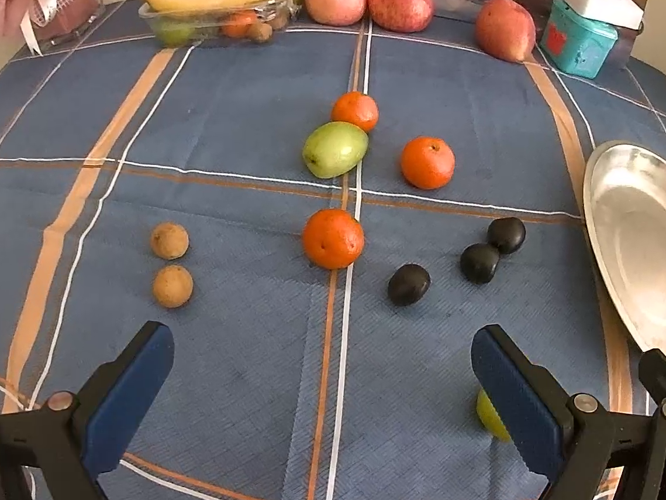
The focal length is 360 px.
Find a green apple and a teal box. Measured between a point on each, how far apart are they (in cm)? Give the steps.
Green apple: at (337, 146), depth ≈ 24.0 cm
Teal box: at (577, 43), depth ≈ 31.4 cm
Offset in the image plane ≈ 34.4 cm
Depth offset = 31.4 - 24.0 = 7.4 cm
Distance = sqrt(offset in the image plane^2 + depth offset^2) = sqrt(34.4^2 + 7.4^2) = 35.2 cm
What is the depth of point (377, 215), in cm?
24.5
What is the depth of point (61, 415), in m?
0.055
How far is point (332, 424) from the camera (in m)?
0.172
